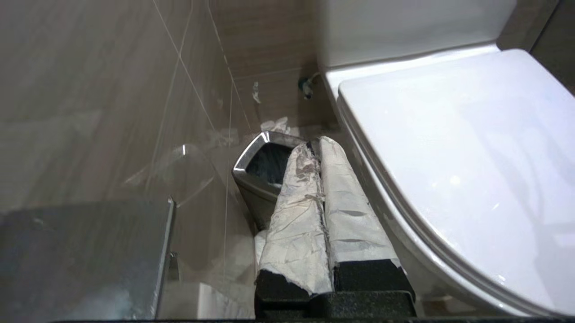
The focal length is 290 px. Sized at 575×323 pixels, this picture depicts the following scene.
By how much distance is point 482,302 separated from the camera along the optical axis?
0.377m

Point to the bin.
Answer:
(263,168)
